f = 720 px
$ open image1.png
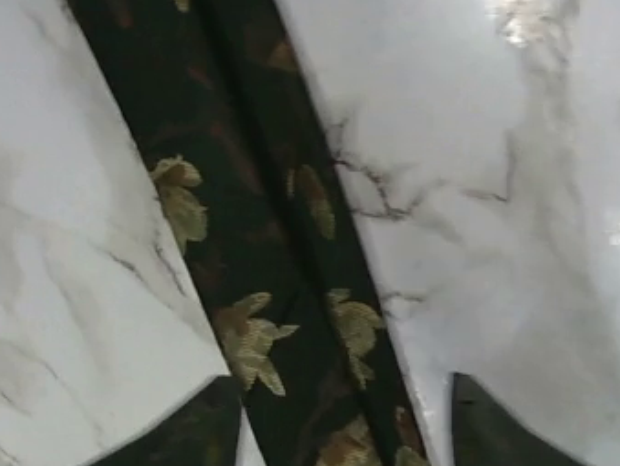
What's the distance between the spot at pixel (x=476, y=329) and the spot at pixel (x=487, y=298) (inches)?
0.4
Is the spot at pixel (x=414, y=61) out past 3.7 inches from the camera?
Yes.
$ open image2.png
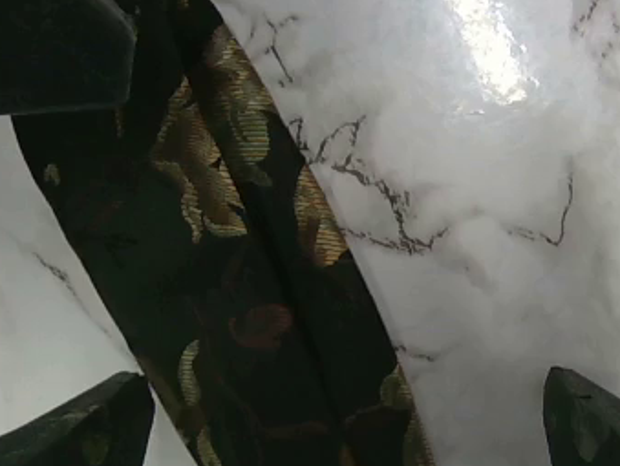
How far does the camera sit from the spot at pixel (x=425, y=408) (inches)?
6.0
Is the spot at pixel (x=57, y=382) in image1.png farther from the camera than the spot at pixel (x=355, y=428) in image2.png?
Yes.
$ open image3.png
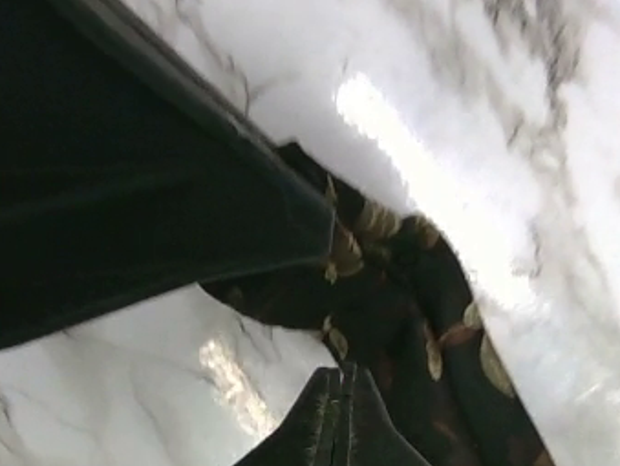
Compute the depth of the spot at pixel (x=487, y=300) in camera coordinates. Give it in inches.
8.7
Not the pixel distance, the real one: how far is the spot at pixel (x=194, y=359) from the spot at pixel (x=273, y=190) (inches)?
4.4
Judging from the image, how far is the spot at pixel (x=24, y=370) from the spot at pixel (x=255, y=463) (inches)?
7.2
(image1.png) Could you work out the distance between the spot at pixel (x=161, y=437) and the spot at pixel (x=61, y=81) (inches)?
5.3
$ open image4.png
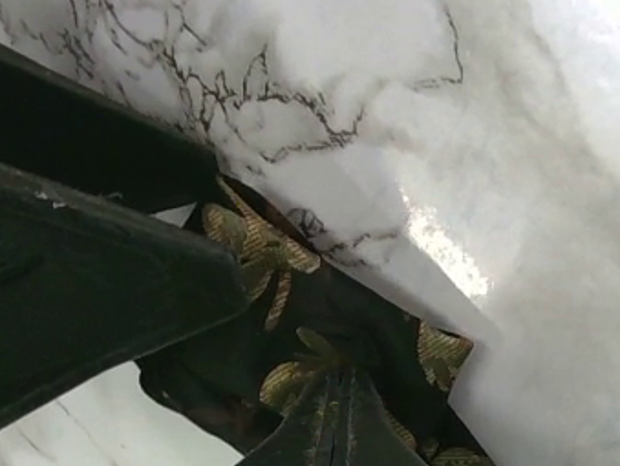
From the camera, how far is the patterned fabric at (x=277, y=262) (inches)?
6.0
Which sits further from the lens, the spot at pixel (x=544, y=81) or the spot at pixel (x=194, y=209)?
spot at pixel (x=194, y=209)
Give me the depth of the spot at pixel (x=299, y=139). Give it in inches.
6.6
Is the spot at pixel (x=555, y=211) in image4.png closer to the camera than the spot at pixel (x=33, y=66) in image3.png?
No.
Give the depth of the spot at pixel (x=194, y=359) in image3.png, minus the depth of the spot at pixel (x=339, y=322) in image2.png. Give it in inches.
3.5
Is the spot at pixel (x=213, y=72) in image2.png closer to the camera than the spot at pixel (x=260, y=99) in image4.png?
Yes.
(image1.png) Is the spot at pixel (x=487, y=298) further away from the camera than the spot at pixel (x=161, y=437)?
Yes.
